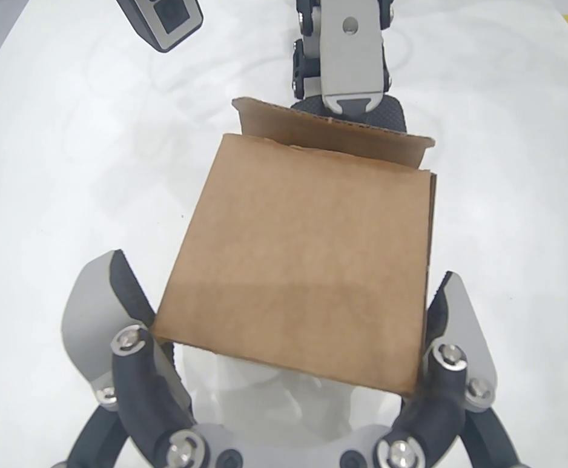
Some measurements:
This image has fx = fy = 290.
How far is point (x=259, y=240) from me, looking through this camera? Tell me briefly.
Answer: Point (x=259, y=240) sits about 10.4 cm away.
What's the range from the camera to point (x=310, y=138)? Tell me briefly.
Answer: I'd say 11.8 cm.
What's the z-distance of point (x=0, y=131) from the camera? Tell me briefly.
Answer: Looks like 23.7 cm.
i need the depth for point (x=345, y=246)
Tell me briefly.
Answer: About 10.1 cm.
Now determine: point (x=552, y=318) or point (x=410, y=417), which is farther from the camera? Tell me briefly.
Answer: The farther one is point (x=552, y=318).
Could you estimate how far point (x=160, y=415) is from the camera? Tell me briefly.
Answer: Maybe 6.4 cm.
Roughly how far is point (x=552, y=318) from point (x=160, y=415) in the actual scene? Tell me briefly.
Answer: That's roughly 21.7 cm.
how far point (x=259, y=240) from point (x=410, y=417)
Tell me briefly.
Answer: Approximately 7.0 cm.
